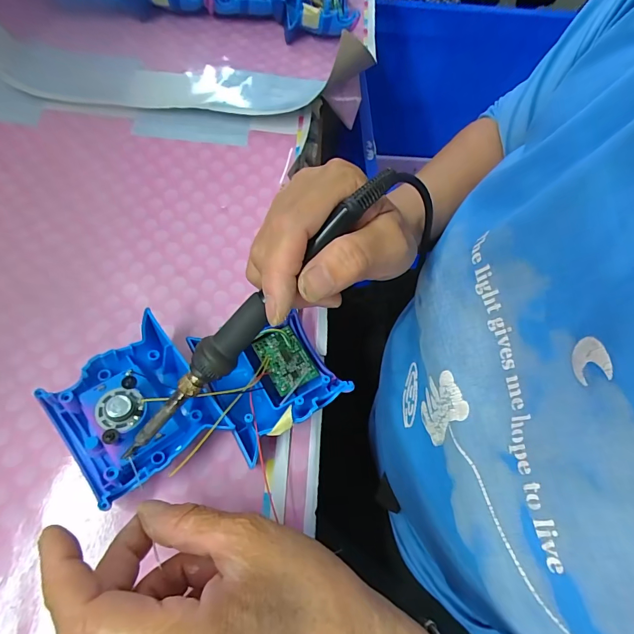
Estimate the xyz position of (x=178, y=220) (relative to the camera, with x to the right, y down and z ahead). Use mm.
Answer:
(-119, -84, 335)

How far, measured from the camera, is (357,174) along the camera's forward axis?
7.96 inches

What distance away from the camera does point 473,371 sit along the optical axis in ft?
0.765

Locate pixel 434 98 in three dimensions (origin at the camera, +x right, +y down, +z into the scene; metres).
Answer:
(0.263, -0.490, 0.873)

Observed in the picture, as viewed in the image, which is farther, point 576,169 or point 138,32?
point 138,32

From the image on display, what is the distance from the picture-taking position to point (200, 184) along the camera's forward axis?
34.9 cm

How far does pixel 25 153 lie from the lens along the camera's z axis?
1.952 ft

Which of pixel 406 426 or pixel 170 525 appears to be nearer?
pixel 170 525

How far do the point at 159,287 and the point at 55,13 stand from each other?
0.341 metres

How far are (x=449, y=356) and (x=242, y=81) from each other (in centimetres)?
33.8

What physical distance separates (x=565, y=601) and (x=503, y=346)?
0.119 m

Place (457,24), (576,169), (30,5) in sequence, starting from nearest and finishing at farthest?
(576,169)
(30,5)
(457,24)

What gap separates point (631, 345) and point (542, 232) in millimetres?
73

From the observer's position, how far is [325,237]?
0.634 ft

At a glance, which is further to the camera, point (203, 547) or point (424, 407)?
point (424, 407)

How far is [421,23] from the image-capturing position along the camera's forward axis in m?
0.727

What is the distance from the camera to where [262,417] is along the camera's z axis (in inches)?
10.07

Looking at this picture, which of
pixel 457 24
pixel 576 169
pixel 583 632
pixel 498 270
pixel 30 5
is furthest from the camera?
pixel 457 24

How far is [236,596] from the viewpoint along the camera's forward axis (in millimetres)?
151

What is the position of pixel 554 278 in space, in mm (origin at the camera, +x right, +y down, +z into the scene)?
(123, -20, 201)

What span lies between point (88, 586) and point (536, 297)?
0.240 metres

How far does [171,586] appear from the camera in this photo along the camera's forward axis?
0.186m

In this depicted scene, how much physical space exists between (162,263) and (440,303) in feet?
0.714
